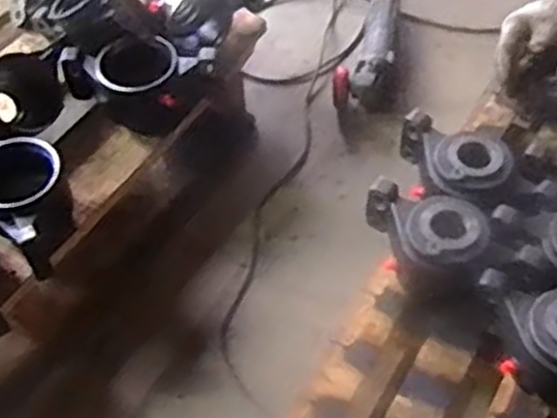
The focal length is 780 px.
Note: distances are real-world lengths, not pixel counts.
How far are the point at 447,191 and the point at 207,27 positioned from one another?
0.494 m

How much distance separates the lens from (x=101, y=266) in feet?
3.889

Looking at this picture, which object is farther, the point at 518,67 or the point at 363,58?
the point at 363,58

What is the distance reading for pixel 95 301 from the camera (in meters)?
1.139

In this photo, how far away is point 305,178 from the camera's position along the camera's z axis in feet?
4.151

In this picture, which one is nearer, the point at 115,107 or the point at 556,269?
the point at 556,269

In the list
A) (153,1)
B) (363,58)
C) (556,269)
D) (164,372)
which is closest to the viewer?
(556,269)

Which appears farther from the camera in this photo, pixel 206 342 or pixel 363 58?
pixel 363 58

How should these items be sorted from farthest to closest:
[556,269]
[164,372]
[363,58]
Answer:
[363,58], [164,372], [556,269]

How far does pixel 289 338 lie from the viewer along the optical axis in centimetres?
108.8

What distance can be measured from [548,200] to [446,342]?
0.224 m

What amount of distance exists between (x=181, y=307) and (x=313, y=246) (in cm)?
21.7

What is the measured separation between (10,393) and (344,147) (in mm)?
643

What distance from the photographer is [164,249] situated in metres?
1.197

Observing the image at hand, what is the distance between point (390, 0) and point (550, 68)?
43.4 centimetres

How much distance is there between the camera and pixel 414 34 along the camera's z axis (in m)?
1.503

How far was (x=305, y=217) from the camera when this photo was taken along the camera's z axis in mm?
1213

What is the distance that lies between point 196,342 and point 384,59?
582 millimetres

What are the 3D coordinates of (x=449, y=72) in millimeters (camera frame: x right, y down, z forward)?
(312, -248, 1455)

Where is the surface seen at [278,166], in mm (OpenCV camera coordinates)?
(0, -69, 1283)

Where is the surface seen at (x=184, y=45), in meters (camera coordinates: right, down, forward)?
(-0.149, -0.258, 1.258)

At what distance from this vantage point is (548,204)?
991 millimetres

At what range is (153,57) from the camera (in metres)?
1.146
